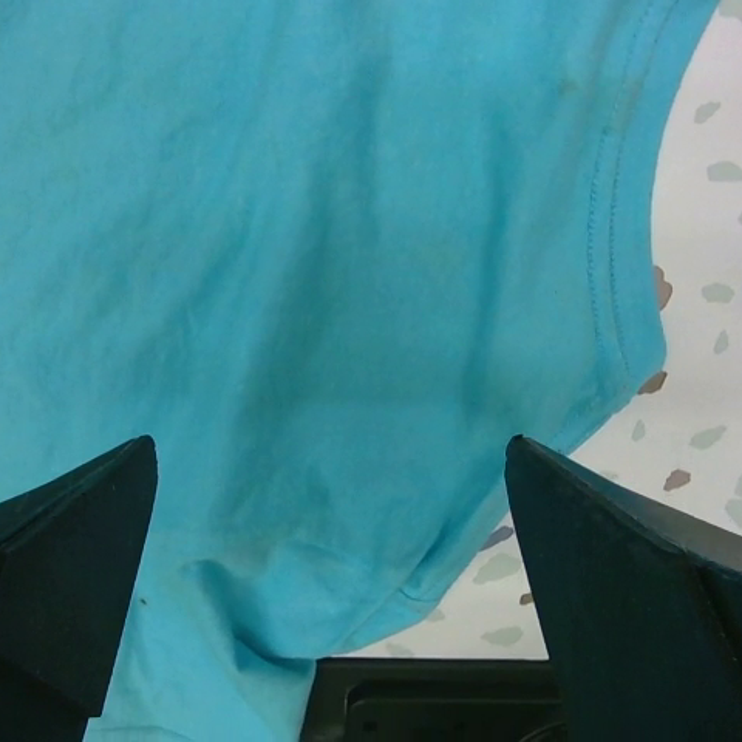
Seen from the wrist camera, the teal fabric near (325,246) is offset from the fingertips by 0.002 m to the left.
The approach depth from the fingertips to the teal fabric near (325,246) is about 0.084 m.
